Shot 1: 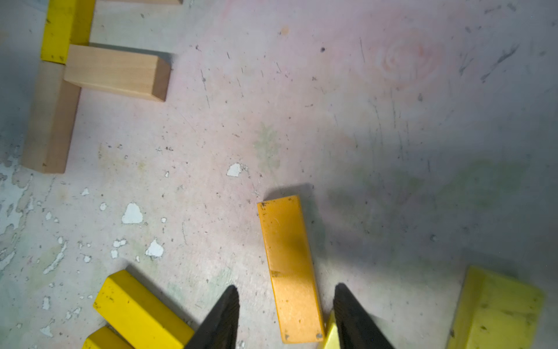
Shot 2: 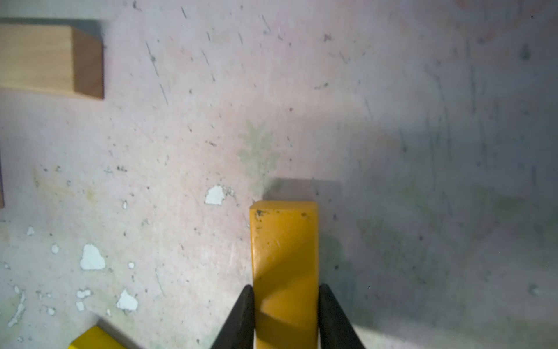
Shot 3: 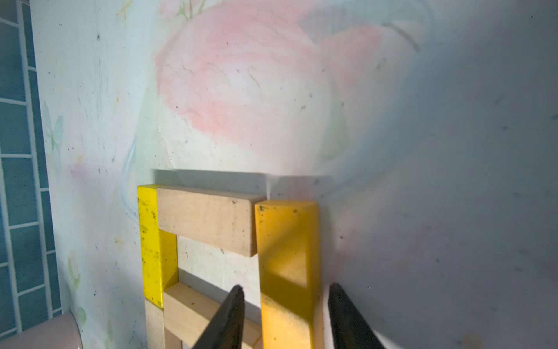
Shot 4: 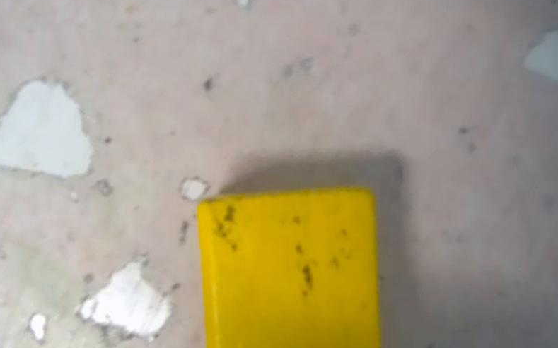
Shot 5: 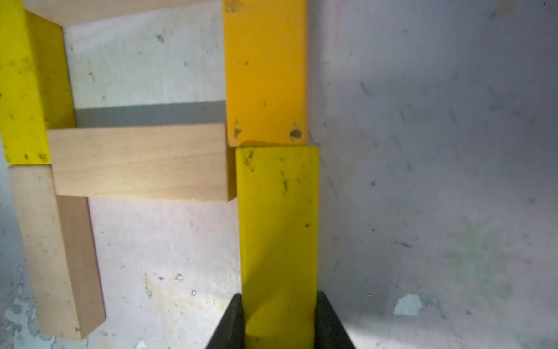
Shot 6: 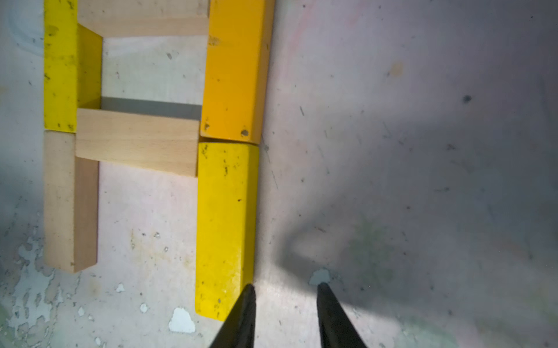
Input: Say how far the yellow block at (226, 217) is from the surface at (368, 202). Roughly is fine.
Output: around 75 millimeters
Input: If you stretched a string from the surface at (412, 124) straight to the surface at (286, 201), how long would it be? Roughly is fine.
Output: around 73 millimeters
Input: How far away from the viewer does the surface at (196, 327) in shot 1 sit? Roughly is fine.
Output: around 160 millimeters
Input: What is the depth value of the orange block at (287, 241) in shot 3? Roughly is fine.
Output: around 87 millimeters
